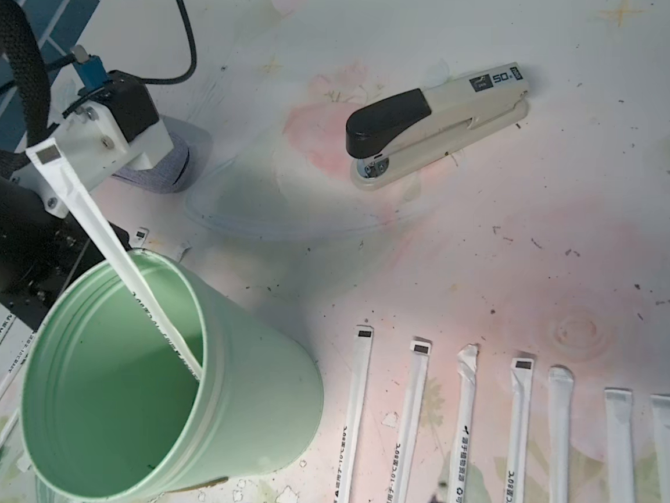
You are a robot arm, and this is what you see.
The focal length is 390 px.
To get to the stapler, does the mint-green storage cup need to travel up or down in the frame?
up
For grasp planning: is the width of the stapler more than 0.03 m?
yep
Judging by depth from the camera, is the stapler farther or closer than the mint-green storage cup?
farther
